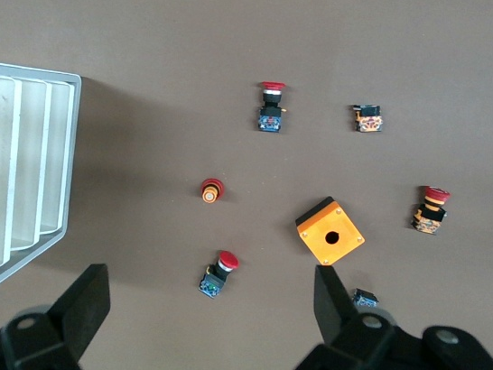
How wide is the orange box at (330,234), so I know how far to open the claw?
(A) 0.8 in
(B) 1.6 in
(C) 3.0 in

(C) 3.0 in

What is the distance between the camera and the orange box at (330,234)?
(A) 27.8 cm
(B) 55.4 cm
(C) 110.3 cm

(B) 55.4 cm

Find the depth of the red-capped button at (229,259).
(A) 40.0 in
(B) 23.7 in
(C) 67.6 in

(B) 23.7 in

